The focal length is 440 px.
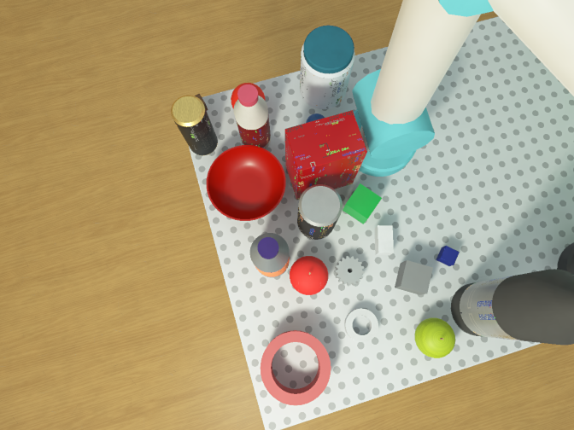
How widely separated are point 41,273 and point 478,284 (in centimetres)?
141.9

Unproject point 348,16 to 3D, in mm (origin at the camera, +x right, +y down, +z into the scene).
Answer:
(243, -788, 1736)

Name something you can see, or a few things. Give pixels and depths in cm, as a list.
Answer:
- cube [413,277]: 70.8 cm
- block [361,204]: 73.5 cm
- bottle [252,118]: 67.8 cm

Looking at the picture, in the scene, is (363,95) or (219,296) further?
(219,296)

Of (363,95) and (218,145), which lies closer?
(363,95)

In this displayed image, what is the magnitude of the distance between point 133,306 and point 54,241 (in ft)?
1.22

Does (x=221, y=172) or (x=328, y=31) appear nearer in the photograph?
(x=328, y=31)

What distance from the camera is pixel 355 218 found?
0.77 m

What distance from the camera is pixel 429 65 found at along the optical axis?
48.5 centimetres

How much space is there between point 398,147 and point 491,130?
25.0 centimetres

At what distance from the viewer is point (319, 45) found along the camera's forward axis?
0.70 meters

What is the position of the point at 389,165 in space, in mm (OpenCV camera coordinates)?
(179, -85, 760)

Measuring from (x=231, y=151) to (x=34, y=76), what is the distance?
1330 mm

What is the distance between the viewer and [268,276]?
29.21 inches

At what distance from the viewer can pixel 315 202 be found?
656mm

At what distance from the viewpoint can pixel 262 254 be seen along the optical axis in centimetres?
61.3

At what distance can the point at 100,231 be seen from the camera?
154.6 centimetres

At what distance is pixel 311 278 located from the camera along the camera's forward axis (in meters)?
0.69
